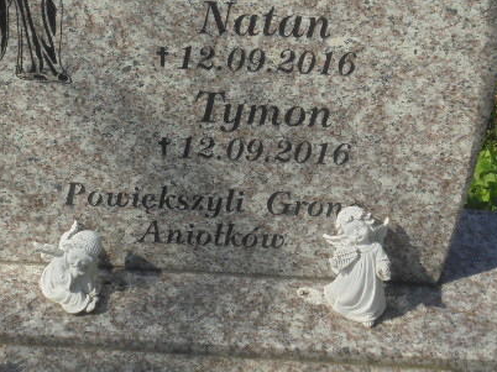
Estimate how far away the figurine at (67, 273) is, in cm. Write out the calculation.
Opposite edges: (75, 220), (75, 314)
Physical size ~ 8.2 cm
Size in the image = 314 - 220 = 94 px
Focal length ~ 1670 px
Distance from the camera = focal length * physical size / size in the image = 1670 * 8.2 / 94 = 145.7 cm
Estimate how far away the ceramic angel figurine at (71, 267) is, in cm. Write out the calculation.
Opposite edges: (75, 220), (75, 314)
Physical size ~ 8.2 cm
Size in the image = 314 - 220 = 94 px
Distance from the camera = focal length * physical size / size in the image = 1670 * 8.2 / 94 = 145.7 cm
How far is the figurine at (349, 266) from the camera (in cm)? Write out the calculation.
Opposite edges: (389, 218), (345, 318)
Physical size ~ 9.5 cm
Size in the image = sqrt((389 - 345)**2 + (318 - 218)**2) = 109 px
Distance from the camera = focal length * physical size / size in the image = 1670 * 9.5 / 109 = 145.6 cm
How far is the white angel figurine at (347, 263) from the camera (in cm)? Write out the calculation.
Opposite edges: (387, 217), (344, 318)
Physical size ~ 9.5 cm
Size in the image = sqrt((387 - 344)**2 + (318 - 217)**2) = 110 px
Distance from the camera = focal length * physical size / size in the image = 1670 * 9.5 / 110 = 144.2 cm
